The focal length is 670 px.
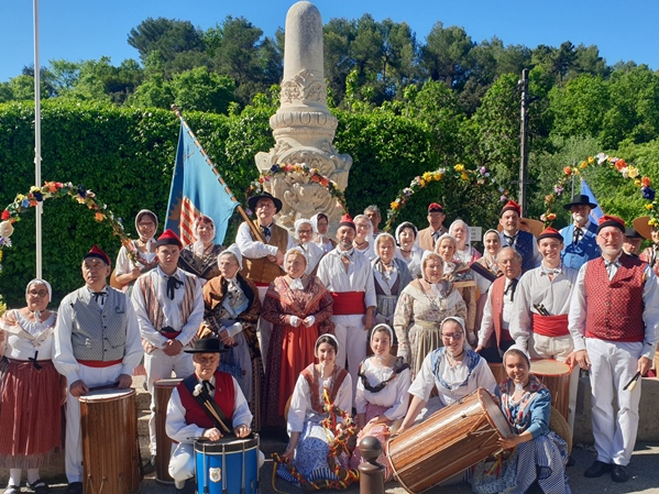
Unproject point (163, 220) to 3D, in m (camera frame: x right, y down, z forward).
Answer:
(-3.34, -0.53, 13.40)

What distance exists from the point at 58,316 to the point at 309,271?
2.72 m

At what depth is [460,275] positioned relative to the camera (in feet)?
20.4

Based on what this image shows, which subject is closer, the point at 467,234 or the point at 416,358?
the point at 416,358

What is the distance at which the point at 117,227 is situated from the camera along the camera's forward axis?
648 cm

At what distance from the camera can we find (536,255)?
710 cm

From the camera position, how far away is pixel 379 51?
4709 centimetres

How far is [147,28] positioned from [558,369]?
60.5 meters

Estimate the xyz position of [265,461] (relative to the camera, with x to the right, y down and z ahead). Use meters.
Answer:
(-0.52, 1.75, 5.43)

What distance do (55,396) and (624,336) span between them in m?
4.20

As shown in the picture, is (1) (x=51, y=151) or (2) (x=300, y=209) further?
(1) (x=51, y=151)

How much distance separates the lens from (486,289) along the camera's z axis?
6485mm

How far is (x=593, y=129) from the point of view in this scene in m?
39.9

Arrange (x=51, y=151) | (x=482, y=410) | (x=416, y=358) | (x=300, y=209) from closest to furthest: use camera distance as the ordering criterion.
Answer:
(x=482, y=410) < (x=416, y=358) < (x=300, y=209) < (x=51, y=151)

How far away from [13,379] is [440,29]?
51274 millimetres

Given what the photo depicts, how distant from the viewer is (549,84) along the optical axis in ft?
139

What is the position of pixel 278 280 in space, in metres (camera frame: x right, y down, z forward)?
(-0.44, 0.29, 5.82)

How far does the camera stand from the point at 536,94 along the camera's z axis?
32007 millimetres

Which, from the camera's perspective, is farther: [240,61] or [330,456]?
[240,61]

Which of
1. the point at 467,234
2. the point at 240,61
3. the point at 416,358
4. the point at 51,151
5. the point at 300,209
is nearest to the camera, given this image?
the point at 416,358

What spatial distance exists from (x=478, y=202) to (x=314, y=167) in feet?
29.3

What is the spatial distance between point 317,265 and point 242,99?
3474 cm

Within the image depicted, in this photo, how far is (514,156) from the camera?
2044cm
